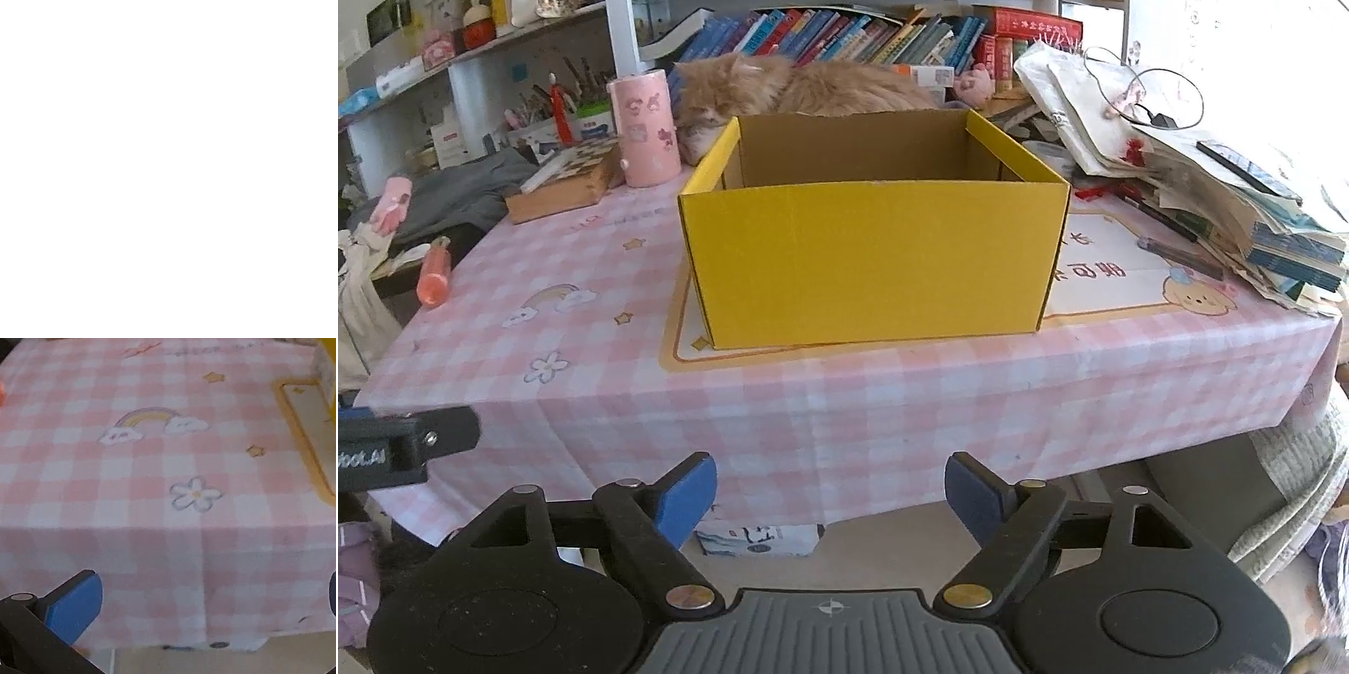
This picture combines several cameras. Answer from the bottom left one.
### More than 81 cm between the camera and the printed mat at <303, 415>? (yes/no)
no

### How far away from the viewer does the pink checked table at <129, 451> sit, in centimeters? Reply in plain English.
The pink checked table at <129, 451> lies at roughly 35 cm from the camera.

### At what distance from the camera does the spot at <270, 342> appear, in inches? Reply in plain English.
The spot at <270, 342> appears at a camera distance of 21 in.

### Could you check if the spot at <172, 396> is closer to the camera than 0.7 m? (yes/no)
yes

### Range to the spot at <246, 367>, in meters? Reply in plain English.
In camera coordinates, the spot at <246, 367> has a depth of 0.46 m.

